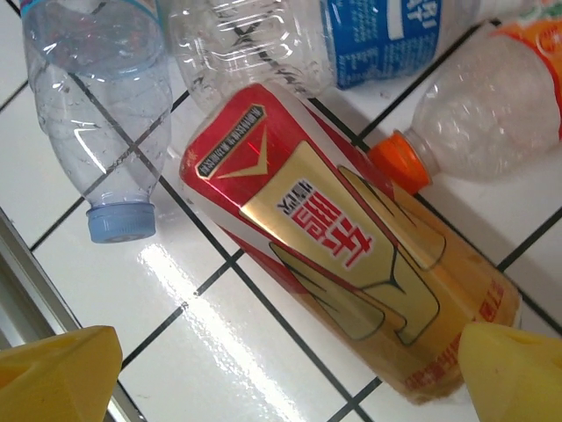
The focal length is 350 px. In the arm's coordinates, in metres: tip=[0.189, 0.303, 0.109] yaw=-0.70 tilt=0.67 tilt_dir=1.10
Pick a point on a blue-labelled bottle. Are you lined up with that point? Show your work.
Blue-labelled bottle: at (351, 36)
Going straight down, the gripper lands at: (308, 321)
Gap right in the picture ≈ 0.023 m
Gap up in the picture ≈ 0.117 m
Picture right, in the arm's axes = (cos(yaw), sin(yaw)) = (cos(-0.70), sin(-0.70)) = (0.765, -0.644)
Picture up, in the arm's axes = (-sin(yaw), cos(yaw)) = (0.644, 0.765)
Move = gap right × picture right + gap up × picture up = 0.023 × (0.765, -0.644) + 0.117 × (0.644, 0.765) = (0.093, 0.075) m
Target = tip + move = (0.189, 0.303) + (0.093, 0.075) = (0.282, 0.378) m
Length of the move = √(0.093² + 0.075²) = 0.119 m
Lined up (within 0.02 m)? 0.119 ≥ 0.02, so no
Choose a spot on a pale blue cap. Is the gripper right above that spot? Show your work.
Pale blue cap: at (122, 223)
Going straight down, the gripper lands at: (308, 321)
Gap right in the picture ≈ -0.091 m
Gap up in the picture ≈ 0.044 m
Picture right, in the arm's axes = (cos(yaw), sin(yaw)) = (cos(-0.70), sin(-0.70)) = (0.765, -0.644)
Picture up, in the arm's axes = (-sin(yaw), cos(yaw)) = (0.644, 0.765)
Move = gap right × picture right + gap up × picture up = -0.091 × (0.765, -0.644) + 0.044 × (0.644, 0.765) = (-0.041, 0.092) m
Target = tip + move = (0.189, 0.303) + (-0.041, 0.092) = (0.148, 0.395) m
Length of the move = √((-0.041)² + 0.092²) = 0.101 m
Lined up (within 0.02 m)? 0.101 ≥ 0.02, so no
